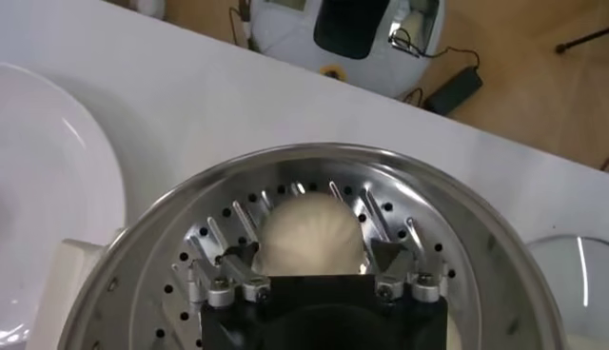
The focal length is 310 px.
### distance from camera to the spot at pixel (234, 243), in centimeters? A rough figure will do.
about 24 centimeters

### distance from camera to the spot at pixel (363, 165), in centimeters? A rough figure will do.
about 24 centimeters

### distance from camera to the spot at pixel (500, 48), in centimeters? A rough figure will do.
about 117 centimeters

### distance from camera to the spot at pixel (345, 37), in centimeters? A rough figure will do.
about 86 centimeters

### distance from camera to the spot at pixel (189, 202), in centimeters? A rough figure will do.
about 23 centimeters

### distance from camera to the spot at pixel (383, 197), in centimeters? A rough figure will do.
about 25 centimeters

